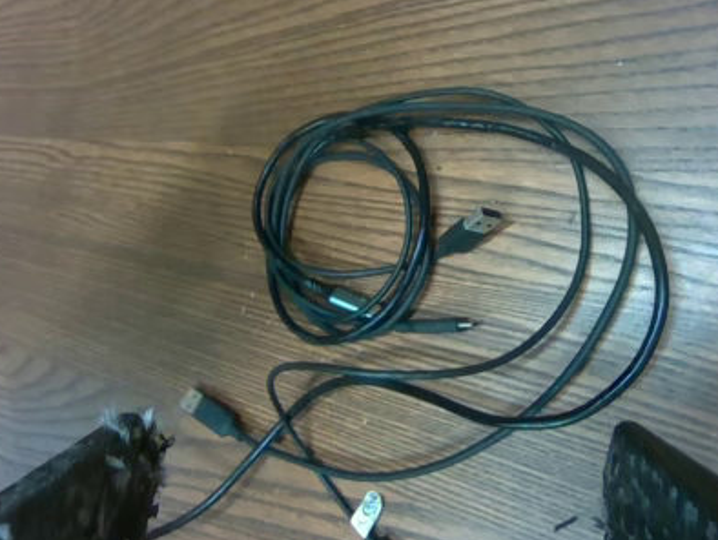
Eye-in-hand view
**In the wrist camera image, what side-to-side and up-down translation aligns the tool tip with the small tag @ [365, 519]?
[A] left by 1 centimetre, then down by 17 centimetres
[B] left by 1 centimetre, then up by 17 centimetres**
[A]

**Suppose you drive the end effector forward by 5.6 centimetres. Would you still come up short of the small tag @ [365, 519]?
[A] Yes
[B] No**
[A]

